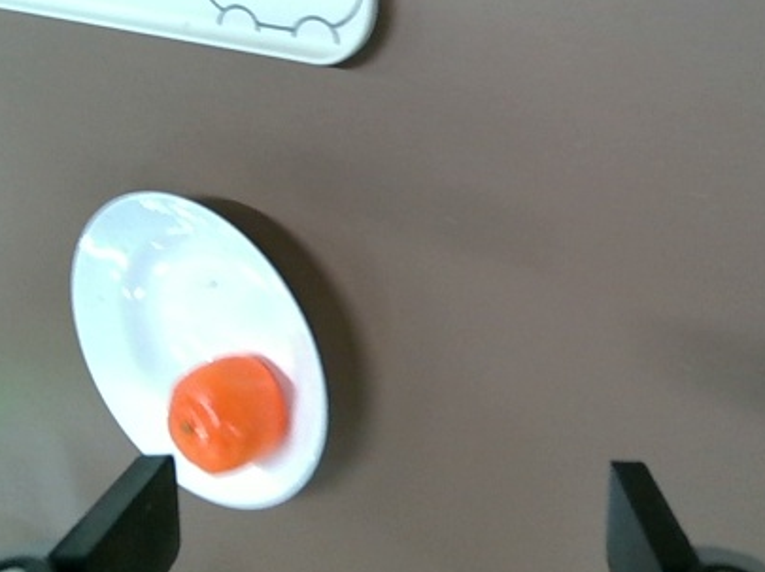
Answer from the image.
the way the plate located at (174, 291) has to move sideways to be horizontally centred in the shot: right.
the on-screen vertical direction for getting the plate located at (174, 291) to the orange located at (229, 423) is down
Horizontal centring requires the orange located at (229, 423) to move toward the right.
